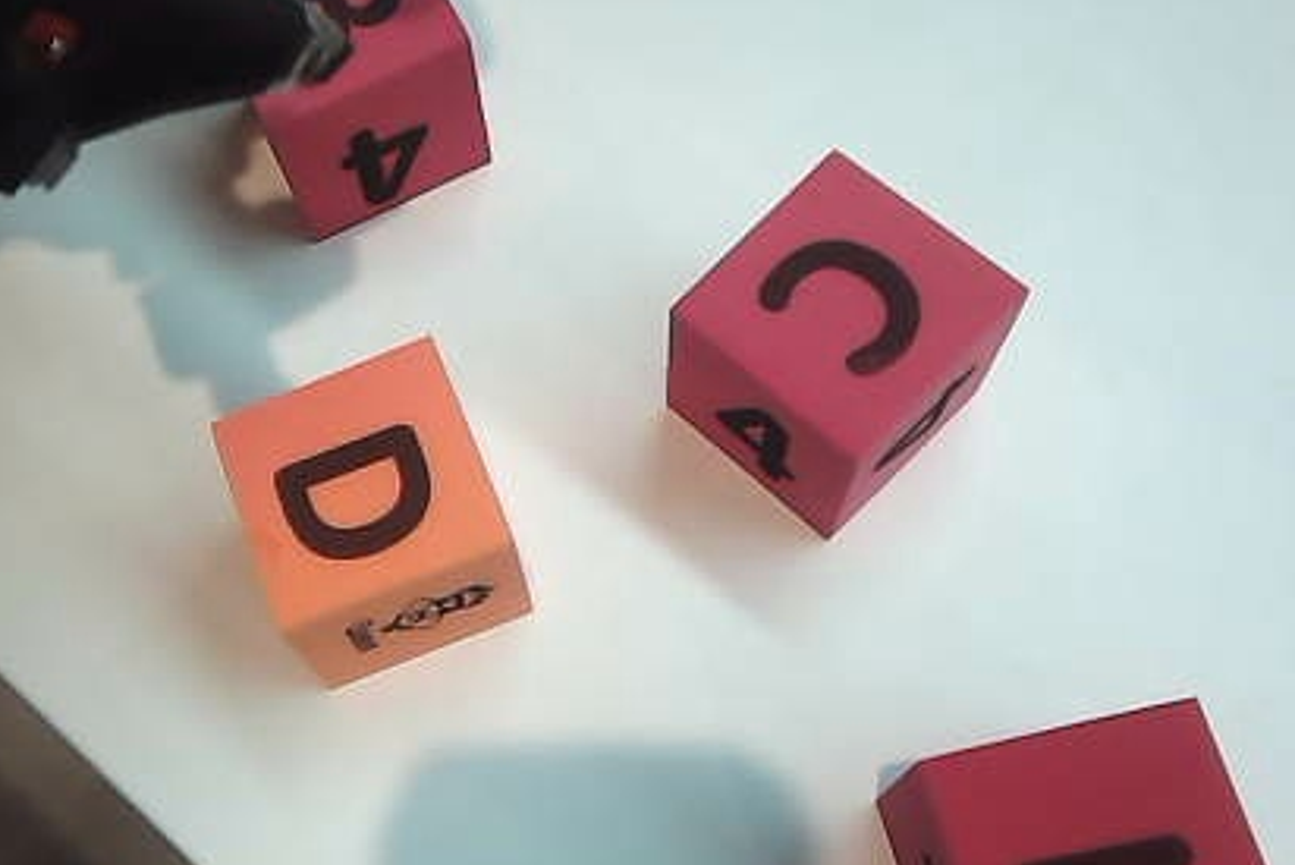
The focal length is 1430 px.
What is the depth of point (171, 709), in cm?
33.4
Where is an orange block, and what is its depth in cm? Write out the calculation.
Location: (359, 476)
Endpoints: (318, 382), (422, 652)
Size in the image = sqrt((422 - 318)**2 + (652 - 382)**2) = 289 px
True size ~ 6.5 cm
Depth = focal length * true size / size in the image = 1430 * 6.5 / 289 = 32.2 cm
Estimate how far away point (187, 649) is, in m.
0.339
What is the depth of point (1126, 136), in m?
0.349
